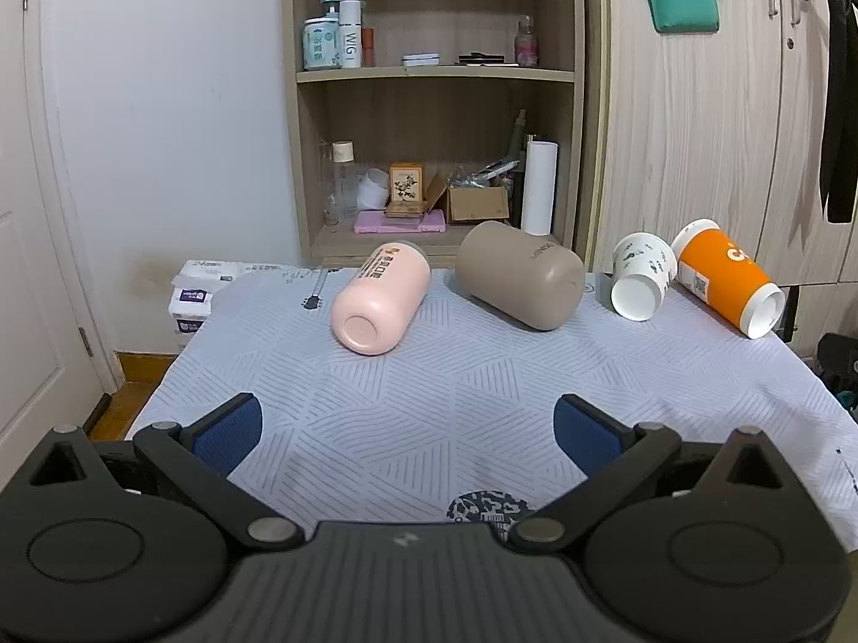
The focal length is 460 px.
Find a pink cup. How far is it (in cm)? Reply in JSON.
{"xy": [371, 314], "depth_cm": 33.9}
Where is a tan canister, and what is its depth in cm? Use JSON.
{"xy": [521, 273], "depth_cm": 37.1}
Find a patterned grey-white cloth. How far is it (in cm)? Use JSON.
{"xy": [426, 425], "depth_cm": 29.3}
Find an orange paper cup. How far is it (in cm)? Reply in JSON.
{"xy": [718, 270], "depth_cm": 38.8}
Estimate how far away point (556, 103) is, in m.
0.745
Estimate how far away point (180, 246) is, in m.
1.181
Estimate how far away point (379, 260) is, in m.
0.384
